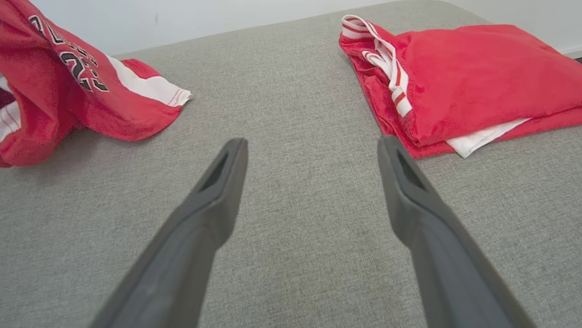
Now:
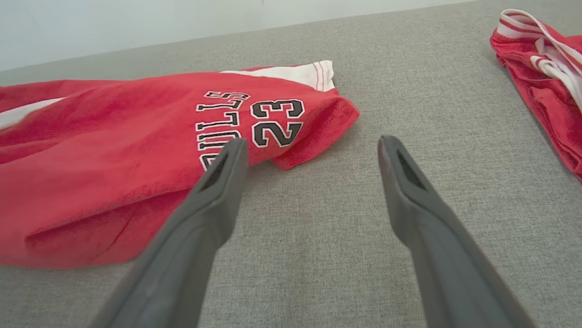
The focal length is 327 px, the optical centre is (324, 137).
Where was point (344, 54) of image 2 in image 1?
[222, 63]
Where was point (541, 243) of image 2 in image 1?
[360, 192]
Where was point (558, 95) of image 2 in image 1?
[381, 79]
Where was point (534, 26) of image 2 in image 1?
[365, 27]
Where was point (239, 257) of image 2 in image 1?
[111, 246]
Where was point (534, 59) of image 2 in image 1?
[364, 53]
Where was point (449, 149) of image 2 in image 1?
[298, 132]
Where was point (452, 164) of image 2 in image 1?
[299, 143]
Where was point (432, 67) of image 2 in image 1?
[295, 67]
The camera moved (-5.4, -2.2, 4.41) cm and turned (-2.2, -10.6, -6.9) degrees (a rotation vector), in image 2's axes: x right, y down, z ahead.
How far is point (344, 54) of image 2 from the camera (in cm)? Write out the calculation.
Match in image 1: (222, 63)
Lens distortion: small
Without the rotation = (222, 63) rotated by (2.2, 10.6, 6.9) degrees = (295, 45)
Shift in x = 295 - 344 = -49 px
Pixels from centre = 295 - 324 = -29 px
Depth = (focal length * move right - pixels from centre * move ahead) / shift = (327 * (-5.4) - (-29) * 4.41) / (-49) = (-1765.8 - (-127.89)) / (-49) = -1637.91 / (-49) = 33.4 cm
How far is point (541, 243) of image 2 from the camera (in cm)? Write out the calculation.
Match in image 1: (360, 192)
Lens distortion: small
Without the rotation = (360, 192) rotated by (2.2, 10.6, 6.9) degrees = (416, 189)
Shift in x = 416 - 541 = -125 px
Pixels from centre = 416 - 324 = 92 px
Depth = (focal length * move right - pixels from centre * move ahead) / shift = (327 * (-5.4) - 92 * 4.41) / (-125) = (-1765.8 - 405.72) / (-125) = -2171.52 / (-125) = 17.4 cm
